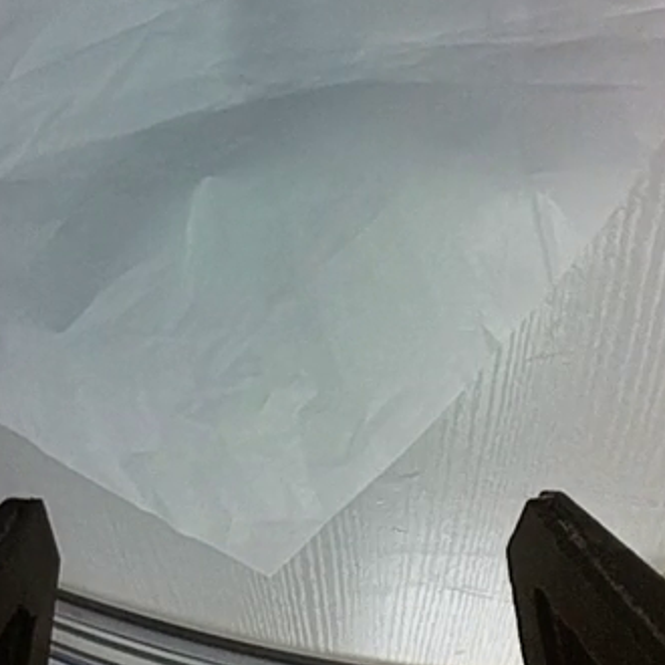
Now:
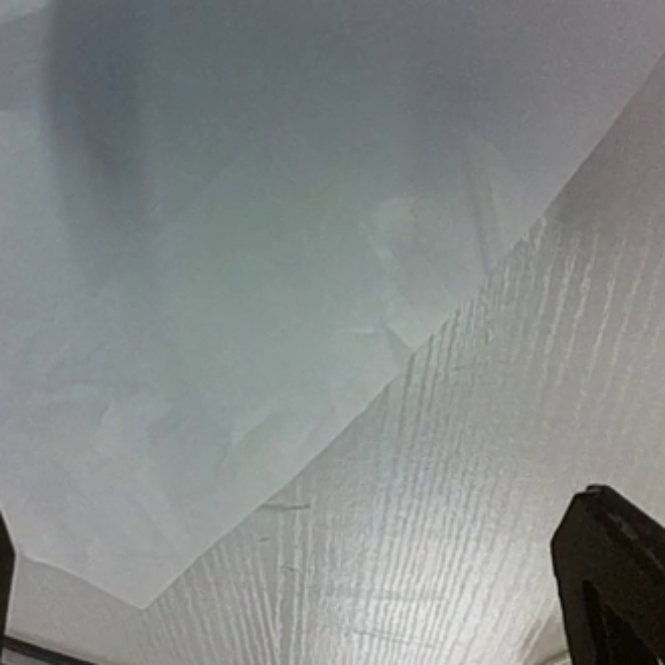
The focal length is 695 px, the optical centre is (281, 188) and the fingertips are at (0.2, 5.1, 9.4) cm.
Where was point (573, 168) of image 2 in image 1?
[608, 212]
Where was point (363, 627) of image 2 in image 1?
[454, 583]
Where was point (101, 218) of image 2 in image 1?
[282, 253]
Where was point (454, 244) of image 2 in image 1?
[529, 266]
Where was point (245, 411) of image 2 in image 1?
[377, 393]
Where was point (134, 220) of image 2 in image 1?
[306, 254]
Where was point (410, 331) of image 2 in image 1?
[498, 328]
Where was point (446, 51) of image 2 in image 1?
[521, 137]
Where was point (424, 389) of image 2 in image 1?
[507, 375]
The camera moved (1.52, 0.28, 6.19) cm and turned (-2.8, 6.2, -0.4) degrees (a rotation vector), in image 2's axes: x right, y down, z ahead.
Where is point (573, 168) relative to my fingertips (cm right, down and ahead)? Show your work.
Same point in image 1: (608, 212)
Lens distortion: too large to triangulate
Depth ≈ 12.4 cm
Right of the camera ≈ 5.5 cm
Down from the camera ≈ -0.4 cm
Offset = (right, down, depth) − fingertips = (5.5, -0.4, 12.4) − (0.2, 5.1, 9.4) = (5.3, -5.5, 3.0) cm
Between the fingers? no
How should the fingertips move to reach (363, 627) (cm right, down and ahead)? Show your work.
Same point in image 1: (454, 583)
Lens distortion: large, but it mostly cancels out here
Without the rotation = (454, 583) rotated by (2.8, -6.2, 0.4) degrees = (370, 533)
Shift in y = 533 − 627 = -94 px
Pixels from centre = 533 − 188 = 345 px
Depth = (focal length × move down − pixels from centre × move ahead) ÷ shift = (695 × 0.28 − 345 × 6.19) ÷ (-94) = (194.6 − 2135.55) ÷ (-94) = -1940.95 ÷ (-94) = 20.6 cm
Right of the camera ≈ 2.8 cm
Down from the camera ≈ 15.1 cm
Offset = (right, down, depth) − fingertips = (2.8, 15.1, 20.6) − (0.2, 5.1, 9.4) = (2.6, 10.0, 11.2) cm
Between the fingers? no
